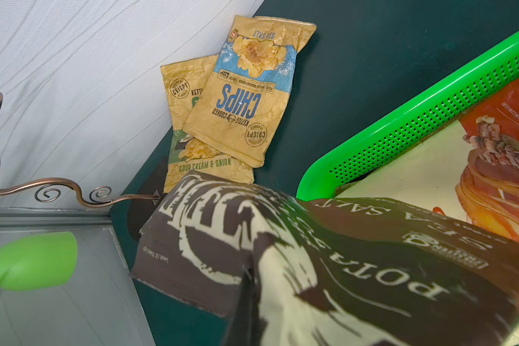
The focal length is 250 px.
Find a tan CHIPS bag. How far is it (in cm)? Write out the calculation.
Location: (235, 117)
Opposite edges: (221, 150), (274, 18)
Apparent size = √((274 − 221)² + (150 − 18)²) = 142 px
Real size ≈ 26.9 cm
Distance = focal length × real size ÷ apparent size = 250 × 26.9 ÷ 142 = 47.4 cm
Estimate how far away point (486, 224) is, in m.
0.274
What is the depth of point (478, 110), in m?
0.303
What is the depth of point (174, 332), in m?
0.514
